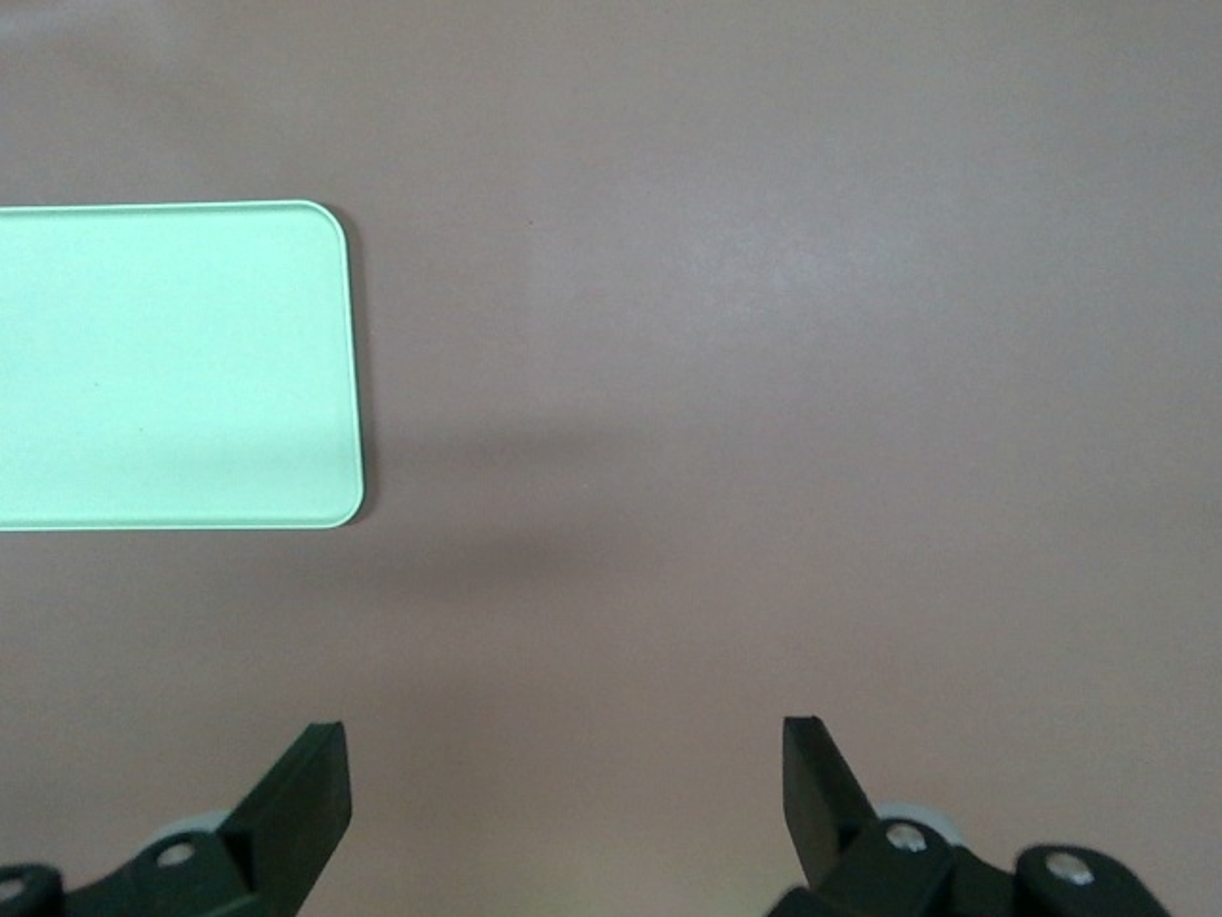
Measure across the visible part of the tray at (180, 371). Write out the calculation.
Physical size ≈ 26.8 cm
Edges: (178, 206), (181, 528)
Size in the image = √((181 - 178)² + (528 - 206)²) = 322 px
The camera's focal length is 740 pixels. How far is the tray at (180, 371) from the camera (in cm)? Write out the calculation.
Depth = focal length · physical size / size in the image = 740 · 26.8 / 322 = 61.6 cm
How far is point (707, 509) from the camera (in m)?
0.62
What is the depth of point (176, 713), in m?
0.67
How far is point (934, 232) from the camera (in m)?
0.57
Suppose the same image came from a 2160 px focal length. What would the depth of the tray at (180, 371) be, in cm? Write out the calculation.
Depth = focal length · physical size / size in the image = 2160 · 26.8 / 322 = 179.8 cm
